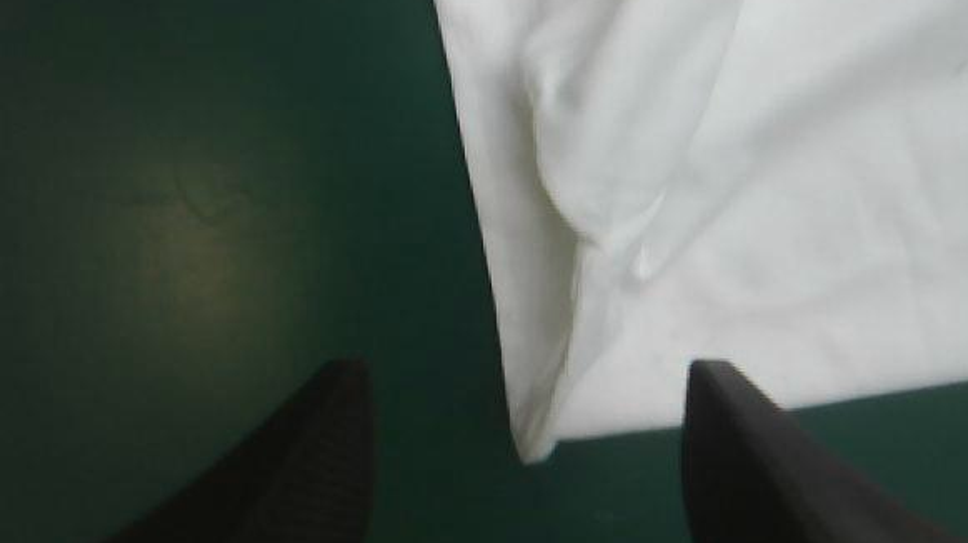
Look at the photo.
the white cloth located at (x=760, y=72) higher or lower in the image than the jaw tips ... higher
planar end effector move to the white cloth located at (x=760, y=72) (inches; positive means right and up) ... [2.7, 0.8]
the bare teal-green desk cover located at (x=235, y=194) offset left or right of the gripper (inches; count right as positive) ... -3.5
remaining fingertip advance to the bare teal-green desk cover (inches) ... 5.3
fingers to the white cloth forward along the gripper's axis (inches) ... 5.5
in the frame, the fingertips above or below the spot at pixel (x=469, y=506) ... above
